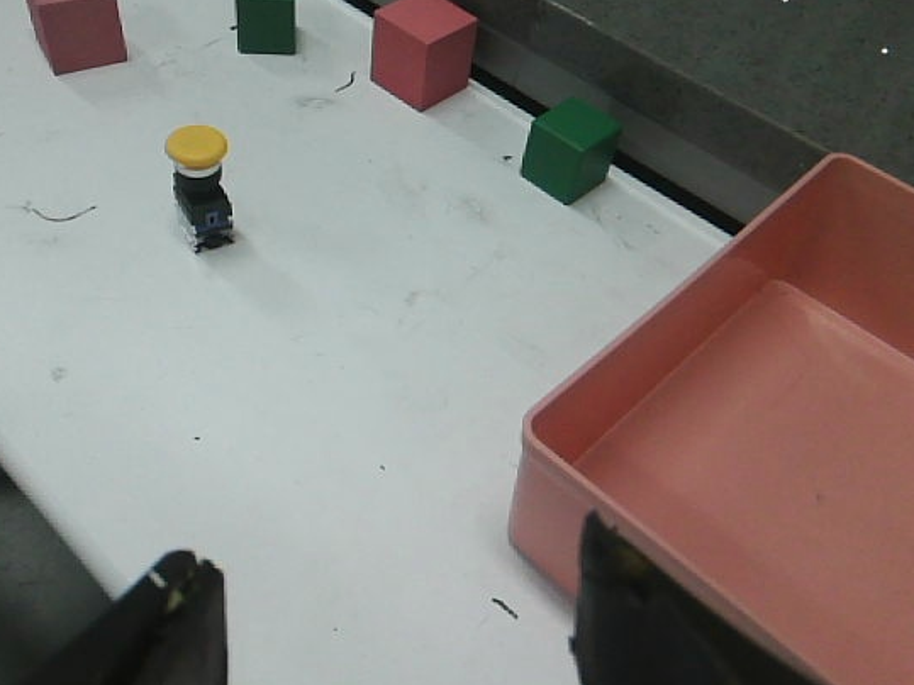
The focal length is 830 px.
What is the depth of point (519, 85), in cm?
68.8
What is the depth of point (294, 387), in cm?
50.6
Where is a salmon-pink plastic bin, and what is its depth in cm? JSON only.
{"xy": [745, 431], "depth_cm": 50.2}
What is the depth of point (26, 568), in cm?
121.9
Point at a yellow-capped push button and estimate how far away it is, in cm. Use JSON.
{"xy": [194, 146], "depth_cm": 51.8}
